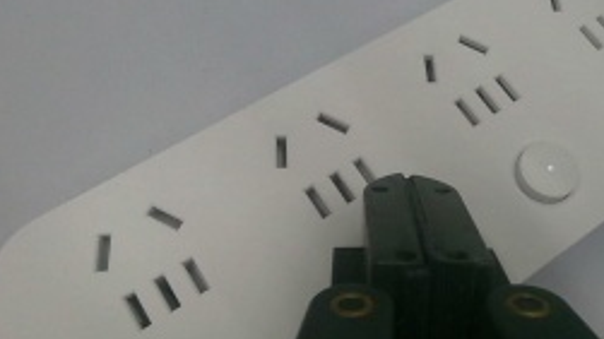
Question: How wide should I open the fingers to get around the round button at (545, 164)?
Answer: About 1.4 centimeters across.

